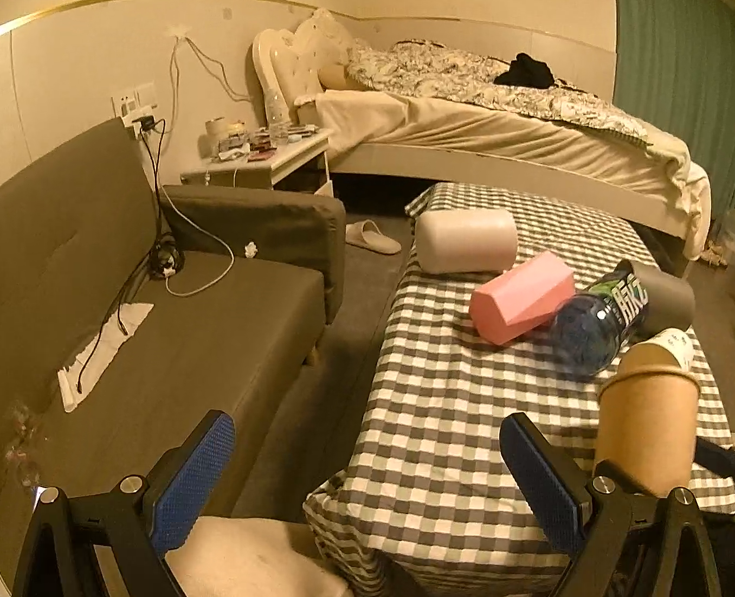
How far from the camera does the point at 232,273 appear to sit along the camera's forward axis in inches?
29.43

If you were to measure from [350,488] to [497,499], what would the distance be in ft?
0.329

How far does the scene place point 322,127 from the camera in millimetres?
1294

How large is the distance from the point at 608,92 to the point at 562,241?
267.1cm

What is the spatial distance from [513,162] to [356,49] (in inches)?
39.93

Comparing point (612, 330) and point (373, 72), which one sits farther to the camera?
point (373, 72)

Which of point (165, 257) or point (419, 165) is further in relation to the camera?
point (419, 165)

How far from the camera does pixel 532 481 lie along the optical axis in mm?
77

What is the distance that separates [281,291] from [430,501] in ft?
1.862

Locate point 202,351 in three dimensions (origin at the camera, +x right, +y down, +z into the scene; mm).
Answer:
(-308, 94, 564)

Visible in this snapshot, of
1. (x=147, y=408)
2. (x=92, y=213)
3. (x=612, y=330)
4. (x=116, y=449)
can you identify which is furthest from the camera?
(x=92, y=213)

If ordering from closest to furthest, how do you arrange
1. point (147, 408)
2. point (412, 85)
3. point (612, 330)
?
1. point (612, 330)
2. point (147, 408)
3. point (412, 85)

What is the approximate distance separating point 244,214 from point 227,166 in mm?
298

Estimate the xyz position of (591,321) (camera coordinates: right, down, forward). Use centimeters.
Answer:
(18.2, 1.5, 22.8)

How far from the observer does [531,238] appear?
0.433 meters

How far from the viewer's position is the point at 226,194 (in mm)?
765

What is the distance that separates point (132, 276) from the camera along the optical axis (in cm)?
69.6

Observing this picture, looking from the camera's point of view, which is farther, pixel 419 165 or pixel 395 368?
pixel 419 165

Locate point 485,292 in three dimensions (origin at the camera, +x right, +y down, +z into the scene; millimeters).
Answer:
(100, -6, 272)

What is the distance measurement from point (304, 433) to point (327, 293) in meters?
0.345

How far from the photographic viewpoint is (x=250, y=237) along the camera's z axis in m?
0.786

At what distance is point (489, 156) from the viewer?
1.169 meters

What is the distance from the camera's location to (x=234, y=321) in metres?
0.622
